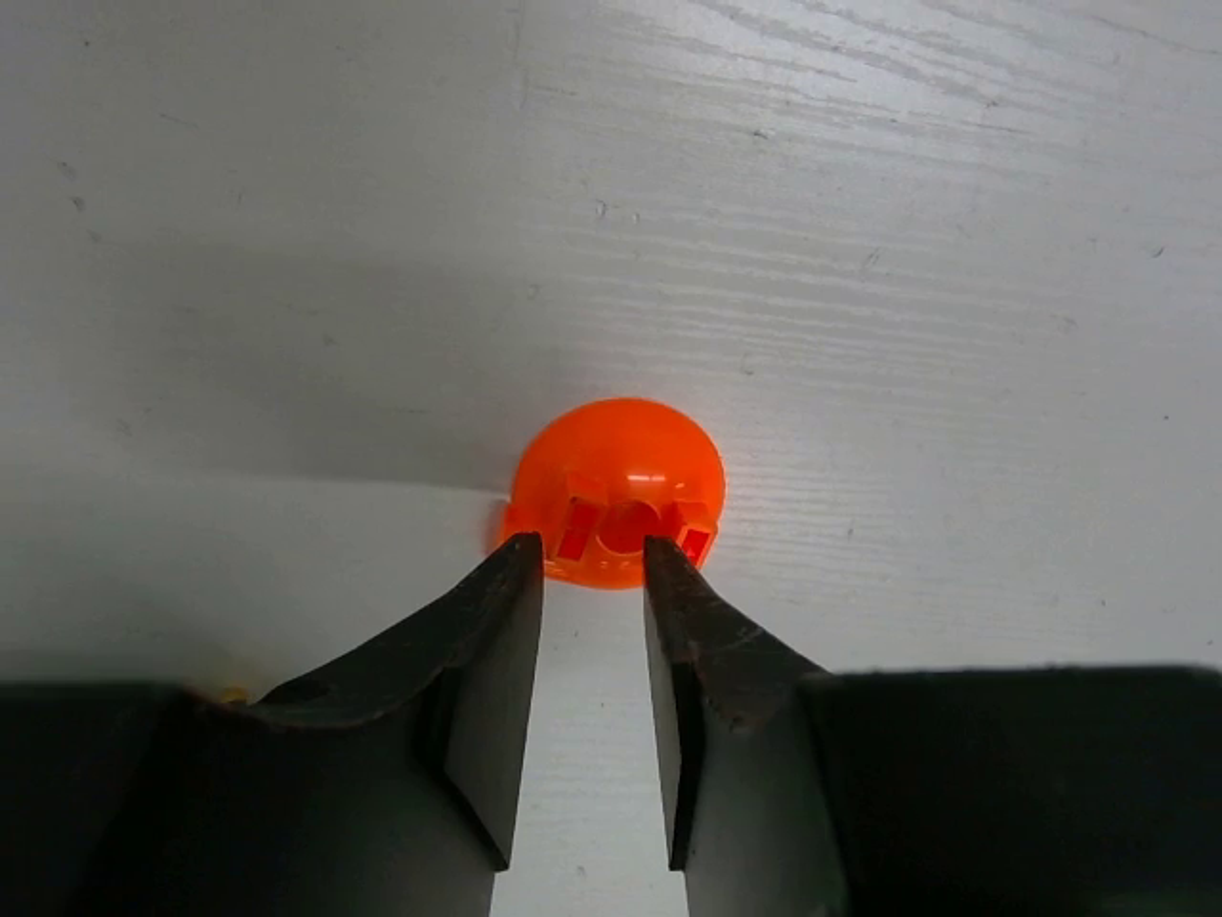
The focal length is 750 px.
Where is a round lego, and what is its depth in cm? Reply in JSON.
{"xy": [615, 478], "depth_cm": 15.5}
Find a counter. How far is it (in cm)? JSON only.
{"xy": [917, 230], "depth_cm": 14.7}
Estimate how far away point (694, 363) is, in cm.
15.4
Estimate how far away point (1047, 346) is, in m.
0.163
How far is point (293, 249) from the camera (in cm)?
13.3
